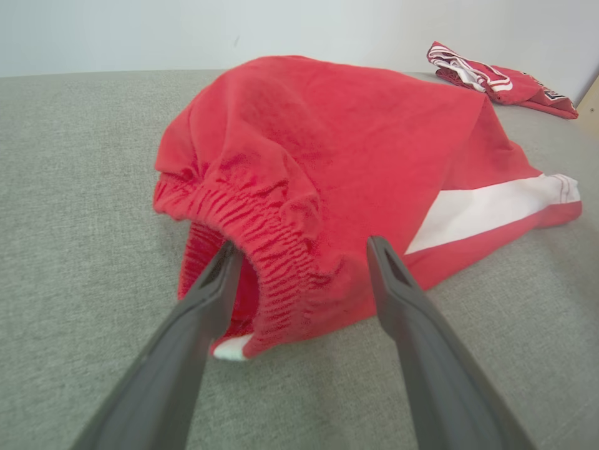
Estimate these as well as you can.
Question: What's the 3D distance the jersey at (500, 78) to the surface at (405, 182)?
a) 41.7 cm
b) 59.3 cm
c) 84.3 cm
d) 29.4 cm
Answer: a

Question: What's the 3D distance the surface at (506, 16) to the surface at (511, 377)?
a) 36.3 cm
b) 92.2 cm
c) 57.8 cm
Answer: b

Question: What's the 3D distance the surface at (557, 66) to the surface at (155, 379)?
a) 71.6 cm
b) 131.0 cm
Answer: b

Question: What's the 3D distance the surface at (384, 430) to the surface at (119, 160)?
a) 43.5 cm
b) 21.8 cm
Answer: b

